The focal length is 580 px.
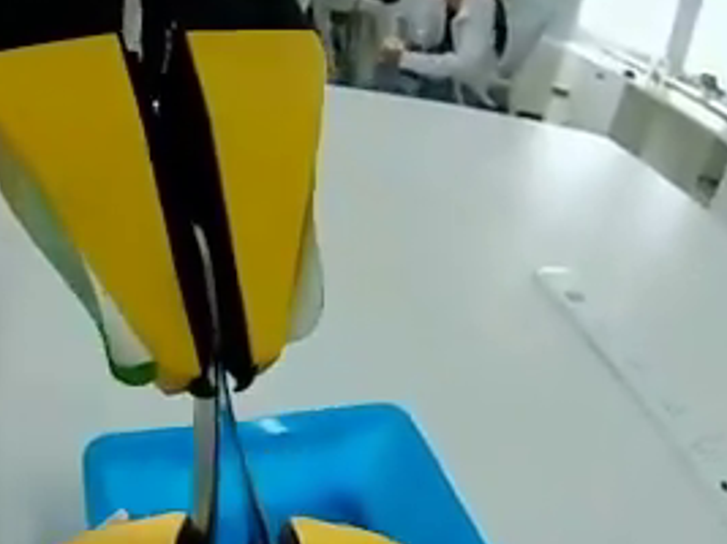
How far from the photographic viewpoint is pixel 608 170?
859mm

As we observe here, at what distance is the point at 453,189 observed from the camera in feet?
1.898

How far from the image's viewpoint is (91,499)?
15.3 centimetres

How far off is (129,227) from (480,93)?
2.245 meters

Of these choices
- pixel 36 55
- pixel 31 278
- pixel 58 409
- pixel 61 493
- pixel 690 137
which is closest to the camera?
pixel 36 55

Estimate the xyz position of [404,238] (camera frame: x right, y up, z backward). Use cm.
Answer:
(3.3, 2.7, -46.1)

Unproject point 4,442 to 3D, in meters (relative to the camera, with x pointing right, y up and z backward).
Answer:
(-0.150, -0.075, -0.203)

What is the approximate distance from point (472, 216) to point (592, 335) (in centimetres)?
17.2

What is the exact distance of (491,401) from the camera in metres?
0.325

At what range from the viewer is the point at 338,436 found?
0.216 meters

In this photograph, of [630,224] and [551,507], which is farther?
[630,224]

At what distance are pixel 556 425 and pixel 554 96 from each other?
393.5 centimetres

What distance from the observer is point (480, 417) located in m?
0.311

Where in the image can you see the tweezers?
[205,442]

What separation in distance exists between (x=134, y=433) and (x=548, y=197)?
57.6cm

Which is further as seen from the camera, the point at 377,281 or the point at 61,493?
the point at 377,281

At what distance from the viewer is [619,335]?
43.3cm

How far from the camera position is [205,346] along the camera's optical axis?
70 millimetres
